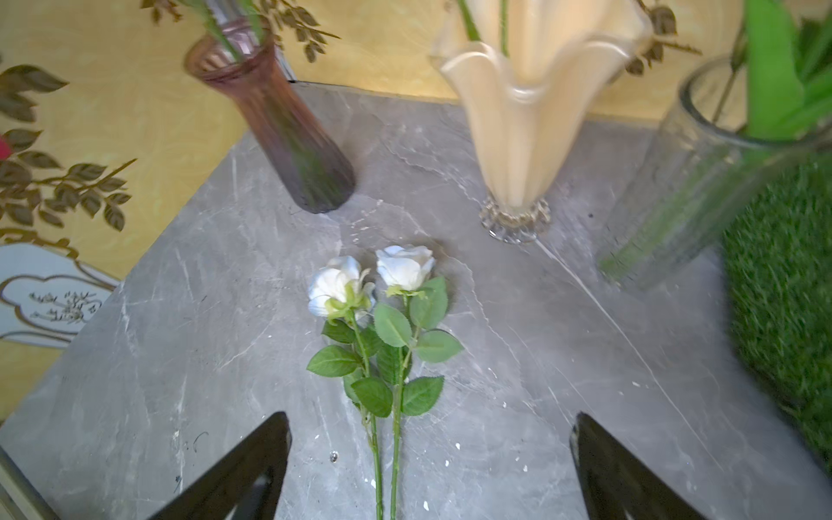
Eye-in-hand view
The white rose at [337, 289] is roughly 3.1 inches across.
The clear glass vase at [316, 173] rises 8.4 inches from the table.
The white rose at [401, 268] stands 2.7 inches high.
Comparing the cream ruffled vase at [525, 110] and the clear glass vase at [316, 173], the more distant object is the clear glass vase.
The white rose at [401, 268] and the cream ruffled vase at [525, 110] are 7.5 inches apart.
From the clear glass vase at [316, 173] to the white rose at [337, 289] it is 6.4 inches.
